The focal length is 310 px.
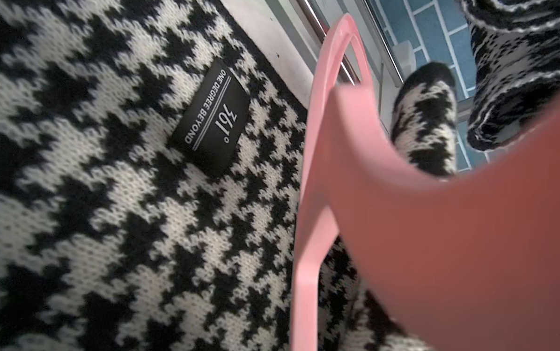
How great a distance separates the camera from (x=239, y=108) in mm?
179

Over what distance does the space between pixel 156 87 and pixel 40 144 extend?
1.98 inches

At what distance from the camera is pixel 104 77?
0.419 feet

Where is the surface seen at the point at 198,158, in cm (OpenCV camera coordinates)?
(-3.8, -0.7, 15.2)

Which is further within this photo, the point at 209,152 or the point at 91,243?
the point at 209,152

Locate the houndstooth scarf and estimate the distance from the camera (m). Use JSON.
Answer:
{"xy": [54, 171], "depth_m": 0.109}

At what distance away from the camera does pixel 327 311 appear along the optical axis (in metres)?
0.200

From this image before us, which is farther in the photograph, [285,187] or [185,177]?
[285,187]

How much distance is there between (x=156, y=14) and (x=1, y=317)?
124mm

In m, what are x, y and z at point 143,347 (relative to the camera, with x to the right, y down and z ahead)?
(-0.048, 0.058, 0.117)

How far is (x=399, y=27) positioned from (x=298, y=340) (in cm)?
57.9

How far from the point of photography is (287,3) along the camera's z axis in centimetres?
25.1

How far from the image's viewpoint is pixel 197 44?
16.7cm

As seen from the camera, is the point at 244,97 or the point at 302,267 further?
the point at 244,97

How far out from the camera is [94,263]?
11.1 cm

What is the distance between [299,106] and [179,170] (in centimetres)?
11.3

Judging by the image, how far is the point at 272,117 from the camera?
202mm

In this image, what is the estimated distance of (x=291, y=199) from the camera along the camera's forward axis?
0.654 ft
